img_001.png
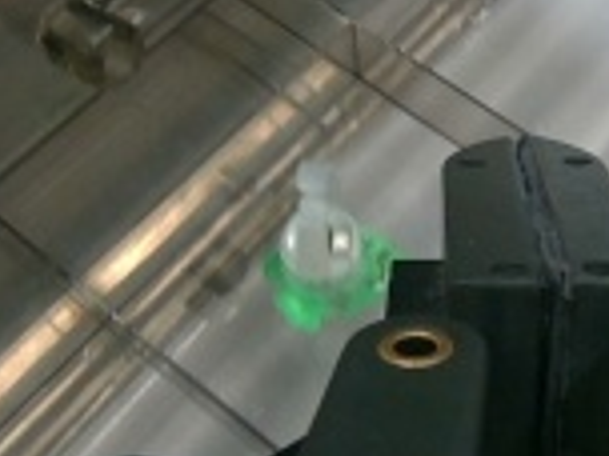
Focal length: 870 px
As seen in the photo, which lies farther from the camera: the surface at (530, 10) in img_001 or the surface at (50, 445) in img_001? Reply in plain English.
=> When the surface at (530, 10) in img_001 and the surface at (50, 445) in img_001 are compared by camera distance, the farther is the surface at (530, 10) in img_001.
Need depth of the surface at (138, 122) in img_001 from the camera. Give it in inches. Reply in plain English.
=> The surface at (138, 122) in img_001 sits 9.2in from the camera.
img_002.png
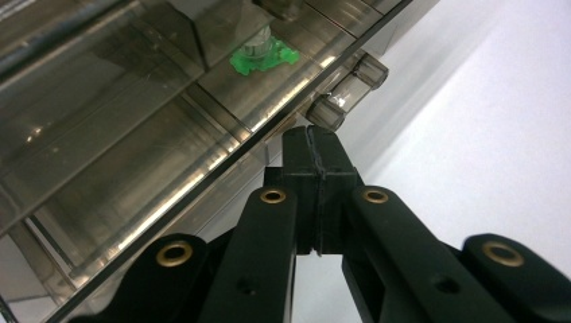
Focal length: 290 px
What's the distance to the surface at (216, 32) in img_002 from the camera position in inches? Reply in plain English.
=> The estimated depth of the surface at (216, 32) in img_002 from the camera is 2.9in.
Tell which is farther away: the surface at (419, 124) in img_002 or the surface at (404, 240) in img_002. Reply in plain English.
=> As for the surface at (419, 124) in img_002 and the surface at (404, 240) in img_002, the farther away is the surface at (419, 124) in img_002.
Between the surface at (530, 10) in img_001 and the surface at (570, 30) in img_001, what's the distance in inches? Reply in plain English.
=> The direct distance between the surface at (530, 10) in img_001 and the surface at (570, 30) in img_001 works out to 0.5in.
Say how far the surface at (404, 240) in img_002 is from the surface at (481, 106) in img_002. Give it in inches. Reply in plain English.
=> As the crow flies, the surface at (404, 240) in img_002 to the surface at (481, 106) in img_002 is 5.7in.
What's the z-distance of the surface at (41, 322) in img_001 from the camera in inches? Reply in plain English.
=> Along the camera's viewing axis, the surface at (41, 322) in img_001 is 8.2in out.
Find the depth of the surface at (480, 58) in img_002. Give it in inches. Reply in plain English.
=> The surface at (480, 58) in img_002 lies at roughly 7.1in from the camera.
